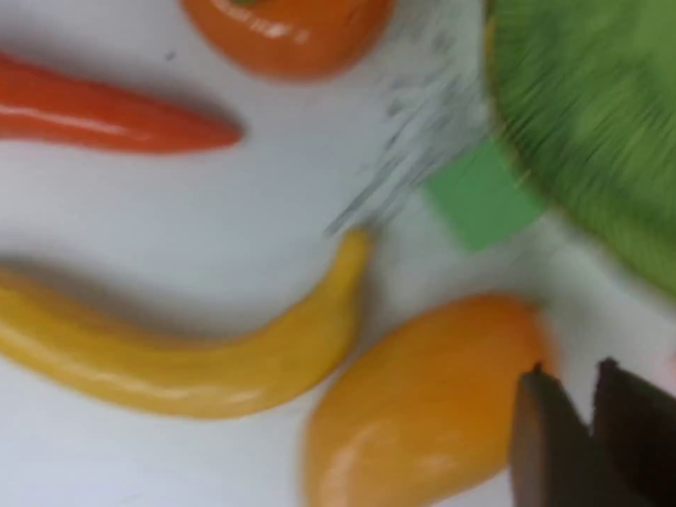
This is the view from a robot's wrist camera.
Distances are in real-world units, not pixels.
A straight line from the spot at pixel <422, 353> to the spot at pixel <122, 101> would be 159 millimetres long.
distance from the spot at pixel <188, 248> to the spot at pixel <287, 329> is roughly 62 millimetres
In this image, the depth of the spot at pixel <422, 353> is roughly 245 millimetres.
The spot at pixel <122, 101> lies at roughly 264 millimetres from the camera.
